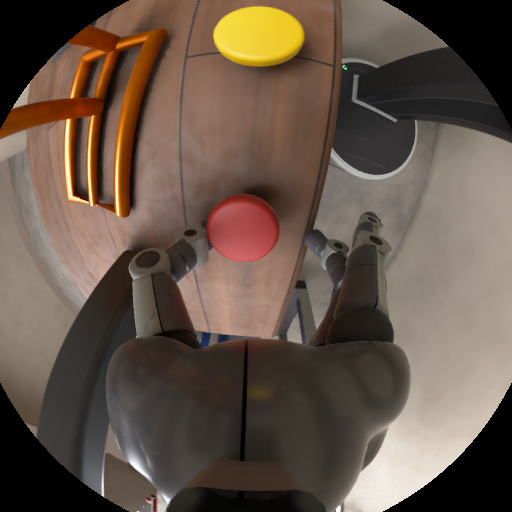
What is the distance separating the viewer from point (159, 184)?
0.443ft

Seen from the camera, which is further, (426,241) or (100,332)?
(426,241)

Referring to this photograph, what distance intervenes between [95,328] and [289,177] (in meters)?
0.210

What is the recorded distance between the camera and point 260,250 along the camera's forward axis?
0.134 metres

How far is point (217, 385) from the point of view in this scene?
24 mm

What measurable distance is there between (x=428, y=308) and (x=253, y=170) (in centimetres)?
142.8

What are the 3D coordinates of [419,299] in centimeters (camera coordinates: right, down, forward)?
(121.7, 32.4, 83.8)

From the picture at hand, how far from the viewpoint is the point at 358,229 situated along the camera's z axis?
106 mm

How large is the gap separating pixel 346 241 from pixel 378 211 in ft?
1.077

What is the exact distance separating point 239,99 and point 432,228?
4.709ft

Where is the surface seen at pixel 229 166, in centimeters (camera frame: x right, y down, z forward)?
(-2.2, -7.4, 12.8)

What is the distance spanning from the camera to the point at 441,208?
0.647 m

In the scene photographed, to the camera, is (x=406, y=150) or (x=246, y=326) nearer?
(x=246, y=326)

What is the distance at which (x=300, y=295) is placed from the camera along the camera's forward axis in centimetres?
97.7

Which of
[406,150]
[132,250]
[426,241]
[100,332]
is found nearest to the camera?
[100,332]

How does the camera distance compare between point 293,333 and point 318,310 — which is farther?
point 293,333

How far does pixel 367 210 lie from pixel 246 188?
1.145 metres

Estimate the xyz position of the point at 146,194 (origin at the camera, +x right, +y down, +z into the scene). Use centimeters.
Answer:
(-10.9, -6.2, 14.0)

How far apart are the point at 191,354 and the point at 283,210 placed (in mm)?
139

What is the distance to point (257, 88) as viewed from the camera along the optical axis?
0.086m

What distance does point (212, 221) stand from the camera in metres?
0.119

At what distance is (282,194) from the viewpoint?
14.2cm

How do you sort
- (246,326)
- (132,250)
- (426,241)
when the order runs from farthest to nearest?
1. (426,241)
2. (246,326)
3. (132,250)
